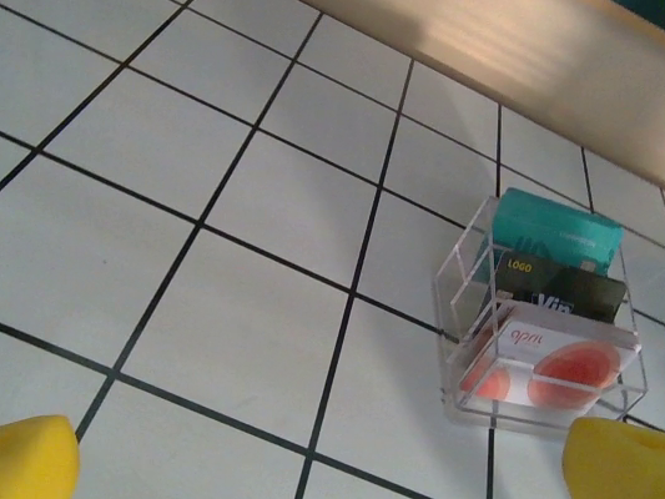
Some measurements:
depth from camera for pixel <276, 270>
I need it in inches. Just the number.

11.3

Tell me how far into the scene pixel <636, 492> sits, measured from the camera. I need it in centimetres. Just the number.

7.6

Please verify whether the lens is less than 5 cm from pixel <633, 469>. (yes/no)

no

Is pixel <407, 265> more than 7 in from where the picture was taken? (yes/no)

yes

